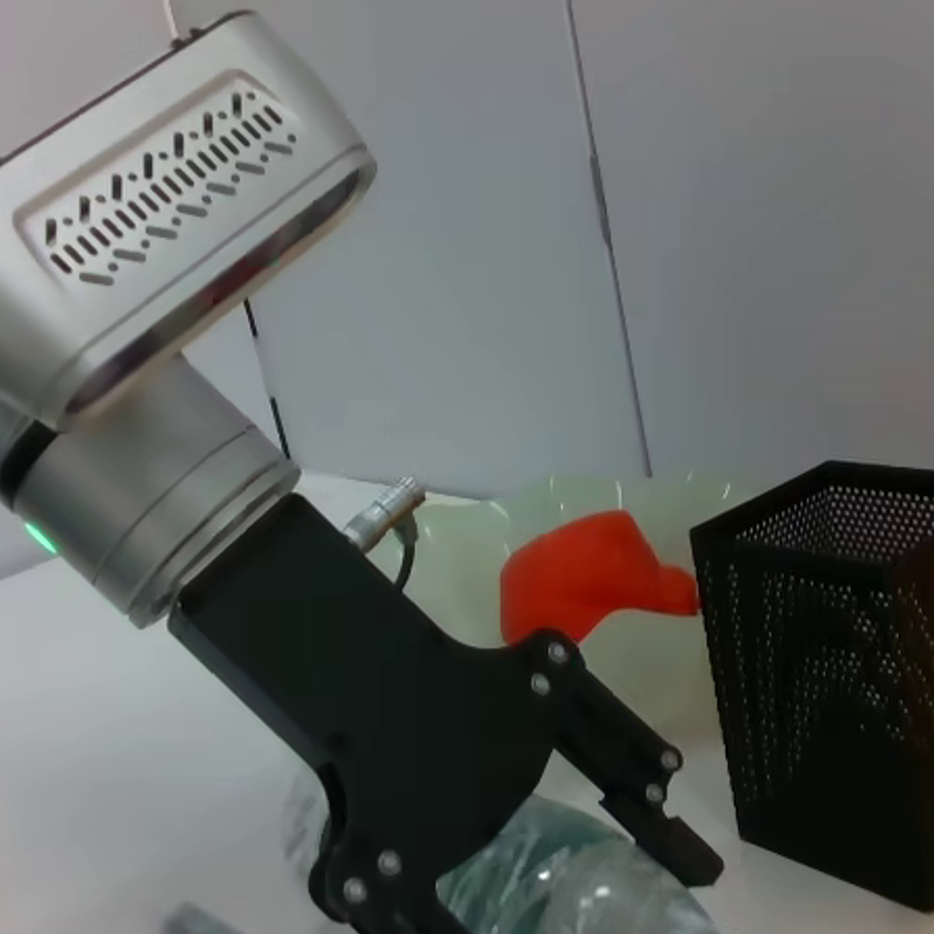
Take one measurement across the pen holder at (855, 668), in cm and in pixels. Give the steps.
True size ≈ 13.1 cm
Edge pixels: (818, 871), (869, 465)
Size in pixels = √((869 − 818)² + (871 − 465)²) = 409 px
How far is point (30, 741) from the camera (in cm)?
61.5
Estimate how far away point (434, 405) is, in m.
0.85
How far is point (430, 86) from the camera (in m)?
0.75
